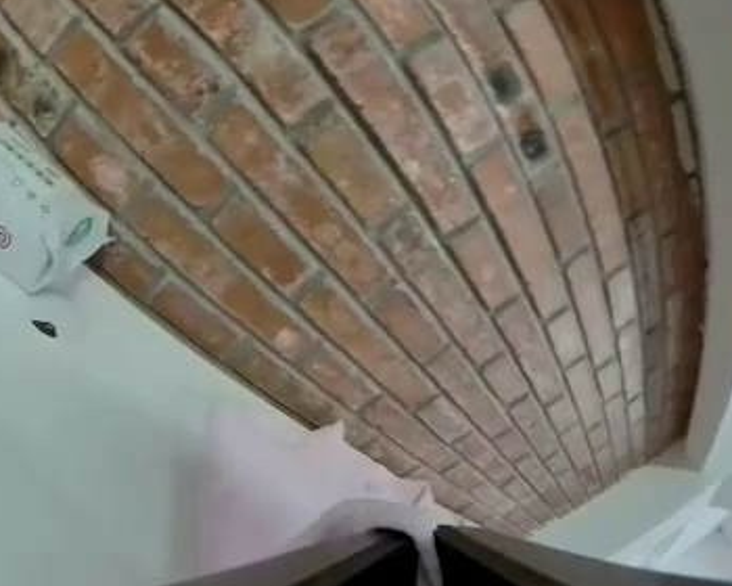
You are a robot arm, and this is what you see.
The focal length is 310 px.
What's the spatial distance between the brick wall at 377,124 and point 490,480? (Unit: millimeters) No need to be exact. -> Approximately 661 millimeters.
depth check: the brick wall at 377,124 vs point 463,287, which is farther -> The farther one is point 463,287.
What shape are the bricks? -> The bricks are rectangular.
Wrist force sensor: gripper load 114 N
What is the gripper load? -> 114 N
How far off is point 576,224 from point 615,308? (Unit: millimeters) No need to be exact. -> That's roughly 176 millimeters.
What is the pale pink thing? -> It looks like a piece of cloth.
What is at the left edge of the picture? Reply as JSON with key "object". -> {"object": "white packet with green print"}
